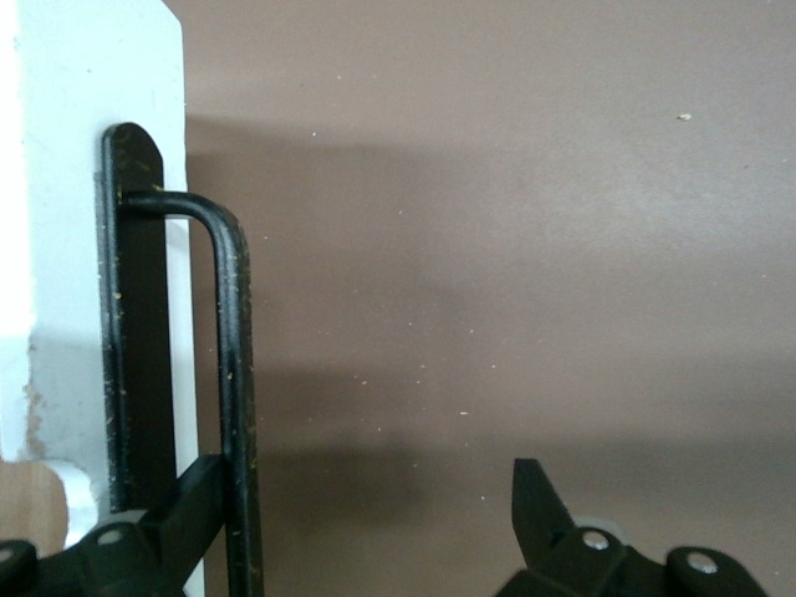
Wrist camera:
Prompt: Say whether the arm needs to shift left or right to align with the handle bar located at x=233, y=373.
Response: left

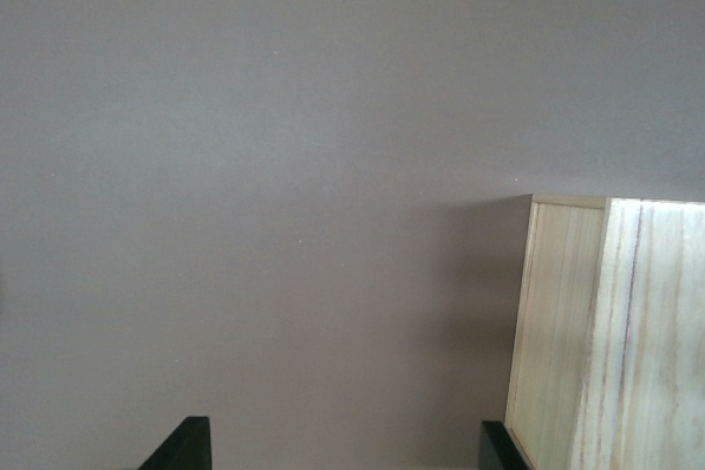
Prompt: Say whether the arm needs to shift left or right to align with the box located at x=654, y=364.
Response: right

